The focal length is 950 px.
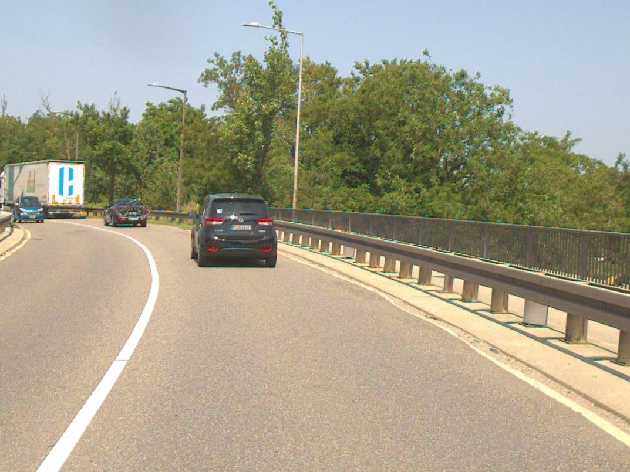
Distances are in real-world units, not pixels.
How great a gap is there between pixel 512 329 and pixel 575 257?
6461 mm

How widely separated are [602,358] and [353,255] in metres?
14.2

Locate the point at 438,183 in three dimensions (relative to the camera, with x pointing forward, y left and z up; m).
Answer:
(42.49, -5.56, 2.25)

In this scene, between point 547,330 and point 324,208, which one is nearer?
point 547,330

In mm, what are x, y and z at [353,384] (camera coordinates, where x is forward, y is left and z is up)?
(7889, -318, -1171)

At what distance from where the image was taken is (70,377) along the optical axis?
8.01m

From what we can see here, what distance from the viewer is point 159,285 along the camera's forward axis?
1659 centimetres

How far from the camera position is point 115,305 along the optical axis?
1370cm

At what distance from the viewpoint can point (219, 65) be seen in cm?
5476

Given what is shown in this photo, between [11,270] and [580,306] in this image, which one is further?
[11,270]

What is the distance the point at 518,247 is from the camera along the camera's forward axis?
19580mm

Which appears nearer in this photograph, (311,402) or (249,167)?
(311,402)

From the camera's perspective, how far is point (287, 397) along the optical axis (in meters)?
7.38

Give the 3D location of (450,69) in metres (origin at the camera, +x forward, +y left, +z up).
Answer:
(44.68, -6.40, 7.53)

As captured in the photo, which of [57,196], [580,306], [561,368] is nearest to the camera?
[561,368]

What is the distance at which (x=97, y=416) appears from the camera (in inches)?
265

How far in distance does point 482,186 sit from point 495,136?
173 inches

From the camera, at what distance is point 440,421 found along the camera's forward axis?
6669mm

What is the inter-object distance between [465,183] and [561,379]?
38.9 metres

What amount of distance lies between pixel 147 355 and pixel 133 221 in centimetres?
3885

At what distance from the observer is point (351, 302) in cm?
1446

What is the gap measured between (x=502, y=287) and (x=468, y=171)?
3421 cm

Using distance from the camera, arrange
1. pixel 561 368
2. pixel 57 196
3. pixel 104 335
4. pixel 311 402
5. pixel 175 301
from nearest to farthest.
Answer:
pixel 311 402 → pixel 561 368 → pixel 104 335 → pixel 175 301 → pixel 57 196
